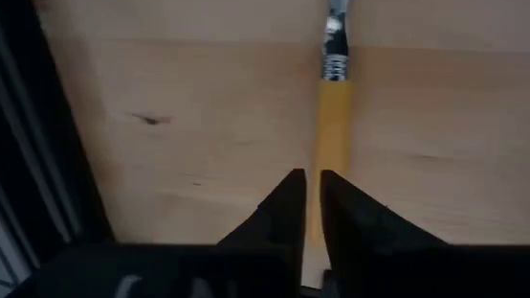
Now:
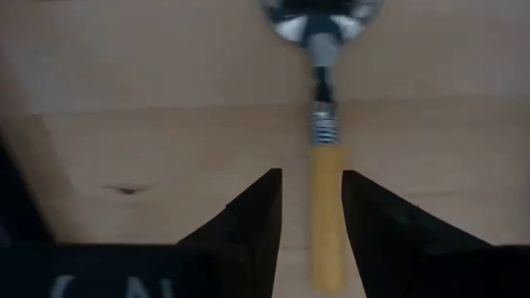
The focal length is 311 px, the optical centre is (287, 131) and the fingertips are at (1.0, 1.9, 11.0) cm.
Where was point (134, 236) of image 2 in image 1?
[154, 167]
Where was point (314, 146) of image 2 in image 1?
[323, 81]
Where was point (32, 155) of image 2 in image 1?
[74, 76]
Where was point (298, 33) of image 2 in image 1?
out of view
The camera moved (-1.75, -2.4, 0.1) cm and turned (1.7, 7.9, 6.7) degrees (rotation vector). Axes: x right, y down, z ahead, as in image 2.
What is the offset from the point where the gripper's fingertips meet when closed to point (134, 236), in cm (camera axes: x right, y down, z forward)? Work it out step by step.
Match in image 1: (154, 167)
Lens distortion: small
With the camera's turn undone = (154, 167) rotated by (-1.7, -7.9, -6.7) degrees = (105, 198)
Shift in y = 198 - 236 = -38 px
Pixels from centre = 198 - 131 = 67 px
Depth = (focal length * move down - pixels from centre * move ahead) / shift = (311 * (-2.4) - 67 * 0.1) / (-38) = (-746.4 - 6.7) / (-38) = -753.1 / (-38) = 19.8 cm
Right of the camera = (x - centre x) * depth / focal length = (134 - 287) * 19.8 / 311 = -9.7 cm
Down from the camera = (y - centre y) * depth / focal length = (236 - 131) * 19.8 / 311 = 6.7 cm
From the fingertips = (right, down, depth) - fingertips = (-9.7, 6.7, 19.8) - (1.0, 1.9, 11.0) = (-10.7, 4.8, 8.8) cm
Would the fingertips close on that exact spot? no
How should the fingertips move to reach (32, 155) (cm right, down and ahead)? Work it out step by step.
Match in image 1: (74, 76)
Lens distortion: small
With the camera's turn undone = (74, 76) rotated by (-1.7, -7.9, -6.7) degrees = (0, 110)
Shift in y = 110 - 155 = -45 px
Pixels from centre = 110 - 131 = -21 px
Depth = (focal length * move down - pixels from centre * move ahead) / shift = (311 * (-2.4) - (-21) * 0.1) / (-45) = (-746.4 - (-2.1)) / (-45) = -744.3 / (-45) = 16.5 cm
Right of the camera: about -13.7 cm
Down from the camera: about 1.3 cm
From the fingertips = (right, down, depth) - fingertips = (-13.7, 1.3, 16.5) - (1.0, 1.9, 11.0) = (-14.7, -0.6, 5.5) cm
Would the fingertips close on that exact spot? no
